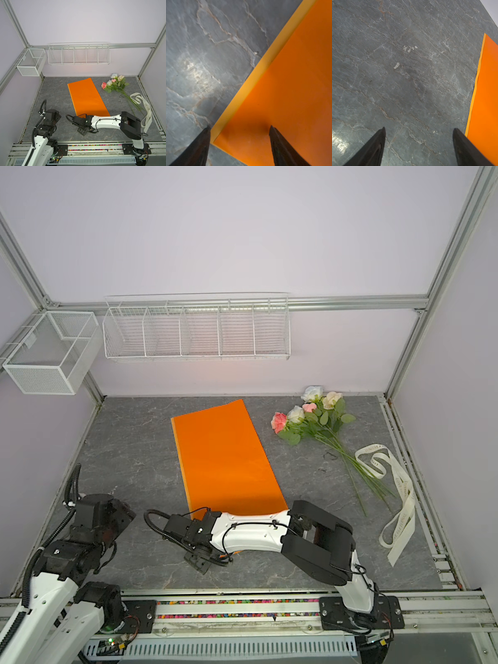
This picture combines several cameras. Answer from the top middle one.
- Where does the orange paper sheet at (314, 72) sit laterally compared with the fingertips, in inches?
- right: 2.9 inches
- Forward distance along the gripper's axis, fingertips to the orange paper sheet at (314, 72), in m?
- 0.021 metres
